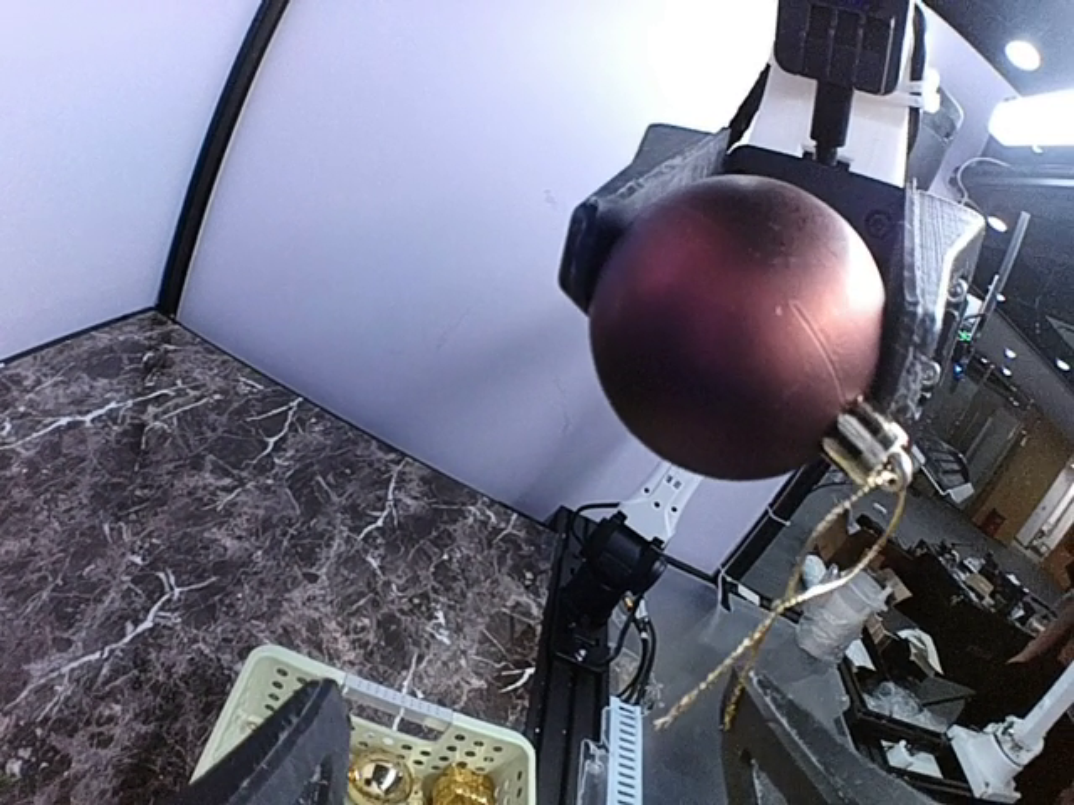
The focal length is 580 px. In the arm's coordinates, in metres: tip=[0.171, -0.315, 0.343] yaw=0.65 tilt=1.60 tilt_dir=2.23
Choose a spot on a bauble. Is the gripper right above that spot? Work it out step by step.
Bauble: at (739, 327)
Spot straight below the gripper: (536, 710)
Error right in the image ≈ -0.008 m (as if seen from straight overhead; perspective puts the point's pixel right of the landing spot)
Error up in the image ≈ 0.000 m
Image right, in the arm's axes = (cos(yaw), sin(yaw)) = (cos(0.65), sin(0.65)) = (0.796, 0.605)
Image up, in the arm's axes = (-sin(yaw), cos(yaw)) = (-0.605, 0.796)
Move = error right × image right + error up × image up = -0.008 × (0.796, 0.605) + 0.000 × (-0.605, 0.796) = (-0.006, -0.005) m
Target = tip + move = (0.171, -0.315) + (-0.006, -0.005) = (0.165, -0.320) m
Distance to move = √((-0.006)² + (-0.005)²) = 0.008 m
Lined up (within 0.02 m)? 0.008 < 0.02, so yes
